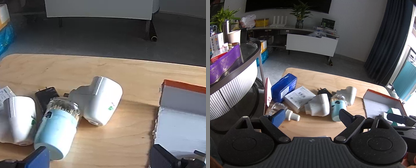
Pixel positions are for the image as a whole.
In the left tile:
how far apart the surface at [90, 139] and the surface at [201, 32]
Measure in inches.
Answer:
55.2
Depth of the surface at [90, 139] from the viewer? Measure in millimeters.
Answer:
273
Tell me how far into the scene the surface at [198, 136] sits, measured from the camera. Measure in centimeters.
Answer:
26.6
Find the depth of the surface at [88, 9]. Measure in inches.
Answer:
43.1
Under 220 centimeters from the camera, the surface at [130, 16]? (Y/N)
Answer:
Y.
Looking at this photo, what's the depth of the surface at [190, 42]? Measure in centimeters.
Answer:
127.7
